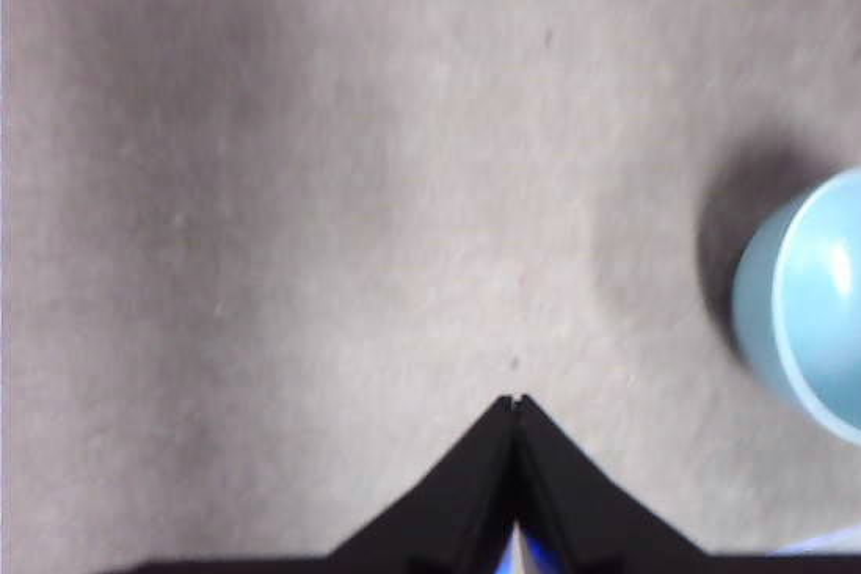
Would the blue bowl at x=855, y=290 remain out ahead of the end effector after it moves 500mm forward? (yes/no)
no

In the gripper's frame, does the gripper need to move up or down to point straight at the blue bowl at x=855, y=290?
down

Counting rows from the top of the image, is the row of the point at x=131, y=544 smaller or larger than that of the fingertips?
larger

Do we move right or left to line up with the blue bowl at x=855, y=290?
right

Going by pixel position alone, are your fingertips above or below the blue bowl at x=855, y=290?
below

